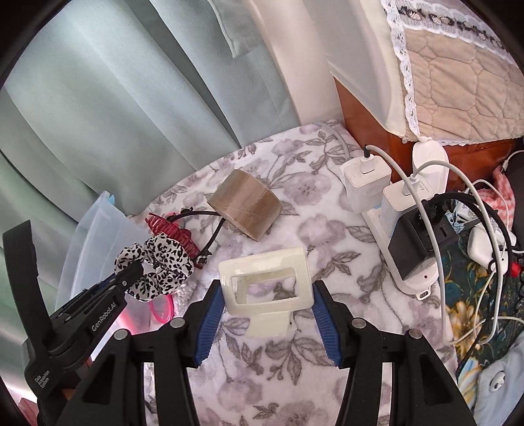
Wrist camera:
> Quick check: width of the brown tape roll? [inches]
3
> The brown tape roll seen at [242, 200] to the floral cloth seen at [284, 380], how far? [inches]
8
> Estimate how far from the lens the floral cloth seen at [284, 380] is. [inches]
7
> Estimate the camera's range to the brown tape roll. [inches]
9
